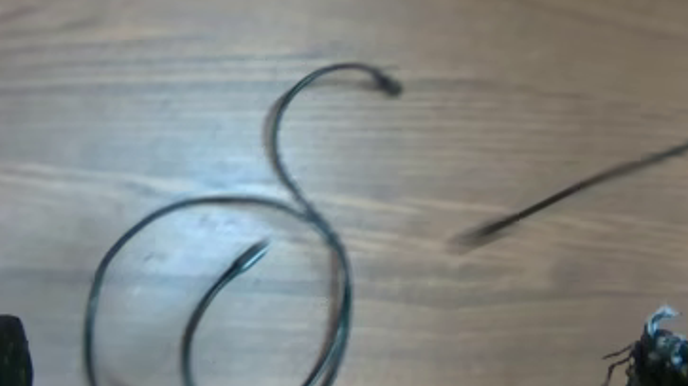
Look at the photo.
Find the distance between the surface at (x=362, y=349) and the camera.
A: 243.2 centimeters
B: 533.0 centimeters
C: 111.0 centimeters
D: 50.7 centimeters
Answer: D
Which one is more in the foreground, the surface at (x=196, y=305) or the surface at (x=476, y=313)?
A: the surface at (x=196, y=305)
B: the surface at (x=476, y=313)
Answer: A
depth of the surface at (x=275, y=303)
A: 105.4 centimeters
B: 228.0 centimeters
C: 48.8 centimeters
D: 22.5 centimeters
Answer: C
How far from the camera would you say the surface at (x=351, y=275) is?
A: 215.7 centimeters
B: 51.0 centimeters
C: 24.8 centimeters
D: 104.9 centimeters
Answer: B
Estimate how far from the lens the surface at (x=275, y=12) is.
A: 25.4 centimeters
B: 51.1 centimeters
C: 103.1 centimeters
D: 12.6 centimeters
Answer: B
